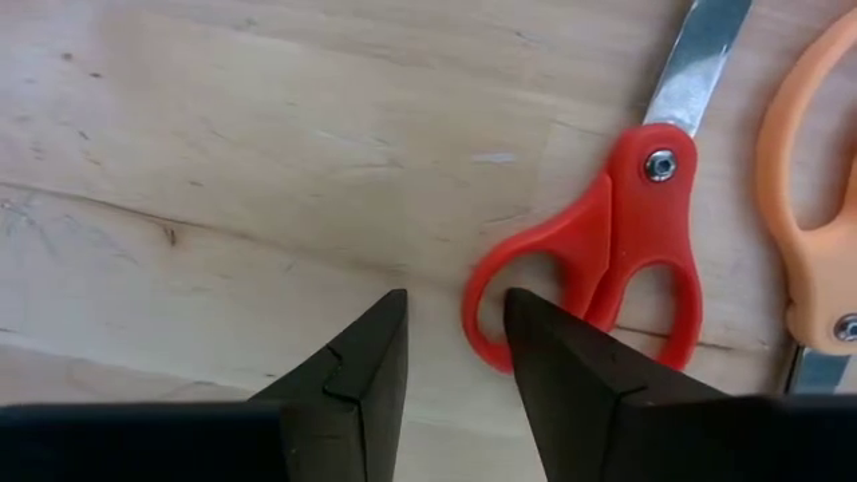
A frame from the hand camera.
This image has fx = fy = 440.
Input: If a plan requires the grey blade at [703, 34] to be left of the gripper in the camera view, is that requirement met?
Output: No.
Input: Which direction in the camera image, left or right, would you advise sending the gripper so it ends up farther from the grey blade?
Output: Left.
